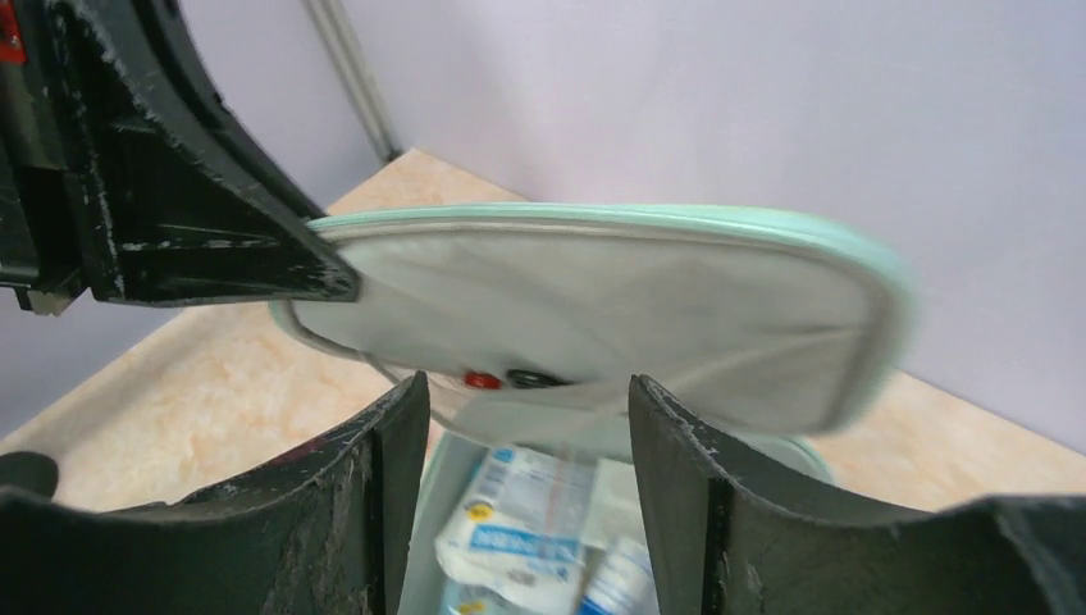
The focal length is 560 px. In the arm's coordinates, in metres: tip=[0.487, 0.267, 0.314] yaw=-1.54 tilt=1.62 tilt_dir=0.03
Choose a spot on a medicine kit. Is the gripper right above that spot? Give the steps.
Medicine kit: pixel (533, 300)
Going straight down, the gripper lands: below the image
Error right in the image ≈ -0.005 m
Error up in the image ≈ 0.062 m
Image right, in the arm's axes = (cos(yaw), sin(yaw)) = (cos(-1.54), sin(-1.54)) = (0.031, -1.000)
Image up, in the arm's axes = (-sin(yaw), cos(yaw)) = (1.000, 0.031)
Move = error right · image right + error up · image up = -0.005 · (0.031, -1.000) + 0.062 · (1.000, 0.031) = (0.062, 0.007) m
Goal = tip + move = (0.487, 0.267) + (0.062, 0.007) = (0.549, 0.274) m
Distance to move = √(0.062² + 0.007²) = 0.062 m
Lined up (within 0.02 m)? 0.062 ≥ 0.02, so no
